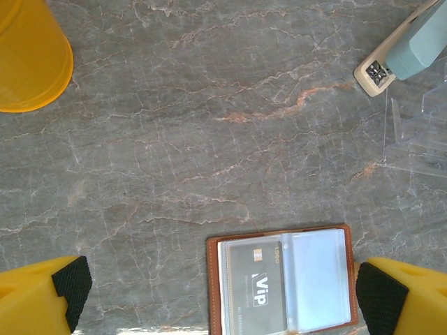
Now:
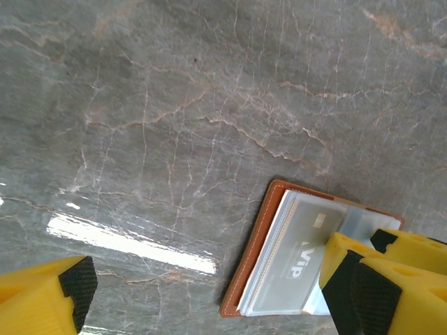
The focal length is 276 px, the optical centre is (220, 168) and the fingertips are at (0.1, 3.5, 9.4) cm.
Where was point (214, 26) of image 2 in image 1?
[127, 172]
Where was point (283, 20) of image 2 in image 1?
[166, 150]
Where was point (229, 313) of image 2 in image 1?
out of view
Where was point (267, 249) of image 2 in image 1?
[225, 288]
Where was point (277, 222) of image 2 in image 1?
[222, 266]
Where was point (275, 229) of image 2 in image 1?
[223, 272]
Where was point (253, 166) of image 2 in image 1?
[189, 235]
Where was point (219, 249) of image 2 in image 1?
[192, 300]
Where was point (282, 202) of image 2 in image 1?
[219, 252]
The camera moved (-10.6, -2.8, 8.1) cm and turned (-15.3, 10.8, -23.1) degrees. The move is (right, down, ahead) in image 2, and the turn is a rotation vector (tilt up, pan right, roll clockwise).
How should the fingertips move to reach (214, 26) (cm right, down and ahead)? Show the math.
Same point in image 1: (127, 172)
Lens distortion: small
Corrected for the turn = (127, 172) rotated by (15.3, -10.8, 23.1) degrees = (82, 41)
Disparity in x = 82 - 214 = -132 px
Pixels from centre = 82 - 220 = -138 px
Depth = (focal length × move right - pixels from centre × move ahead) / disparity = (276 × (-10.6) - (-138) × 8.1) / (-132) = (-2925.6 - (-1117.8)) / (-132) = -1807.8 / (-132) = 13.7 cm
Right of the camera = (x - centre x) × depth / focal length = (214 - 220) × 13.7 / 276 = -0.3 cm
Down from the camera = (y - centre y) × depth / focal length = (26 - 168) × 13.7 / 276 = -7.0 cm
From the fingertips = (right, down, depth) - fingertips = (-0.3, -7.0, 13.7) - (0.1, 3.5, 9.4) = (-0.4, -10.5, 4.3) cm
Would closing now pinch that exact spot? no
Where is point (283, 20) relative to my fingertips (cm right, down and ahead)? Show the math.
Same point in image 1: (166, 150)
Lens distortion: small
Corrected for the turn = (166, 150) rotated by (15.3, -10.8, 23.1) degrees = (134, 37)
Disparity in x = 134 - 283 = -149 px
Pixels from centre = 134 - 220 = -86 px
Depth = (focal length × move right - pixels from centre × move ahead) / disparity = (276 × (-10.6) - (-86) × 8.1) / (-149) = (-2925.6 - (-696.6)) / (-149) = -2229 / (-149) = 15.0 cm
Right of the camera = (x - centre x) × depth / focal length = (283 - 220) × 15.0 / 276 = 3.4 cm
Down from the camera = (y - centre y) × depth / focal length = (20 - 168) × 15.0 / 276 = -8.0 cm
From the fingertips = (right, down, depth) - fingertips = (3.4, -8.0, 15.0) - (0.1, 3.5, 9.4) = (3.3, -11.5, 5.6) cm
Would closing now pinch that exact spot? no
